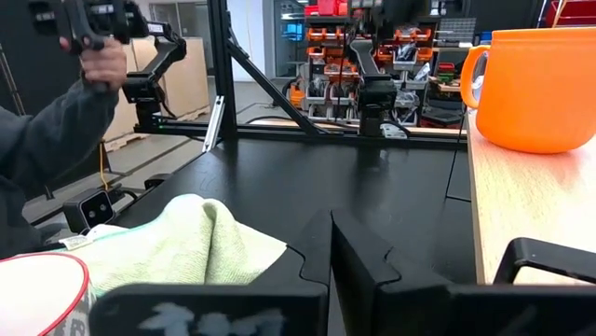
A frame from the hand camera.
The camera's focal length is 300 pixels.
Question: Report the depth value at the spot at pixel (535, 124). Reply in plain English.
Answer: The spot at pixel (535, 124) sits 22.8 cm from the camera.

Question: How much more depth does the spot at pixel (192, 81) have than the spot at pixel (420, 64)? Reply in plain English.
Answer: Relative to the spot at pixel (420, 64), the spot at pixel (192, 81) is further back by 164.8 cm.

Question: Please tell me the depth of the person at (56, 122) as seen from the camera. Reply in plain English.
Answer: The camera is separated from the person at (56, 122) by 46.3 cm.

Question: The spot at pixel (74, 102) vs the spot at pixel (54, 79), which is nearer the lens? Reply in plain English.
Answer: Of the spot at pixel (74, 102) and the spot at pixel (54, 79), the lower depth value goes to the spot at pixel (74, 102).

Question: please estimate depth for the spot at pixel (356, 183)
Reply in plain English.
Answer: The spot at pixel (356, 183) appears at a camera distance of 51.8 cm.

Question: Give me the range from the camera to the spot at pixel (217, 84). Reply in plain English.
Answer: The distance from the camera to the spot at pixel (217, 84) is 72.2 cm.

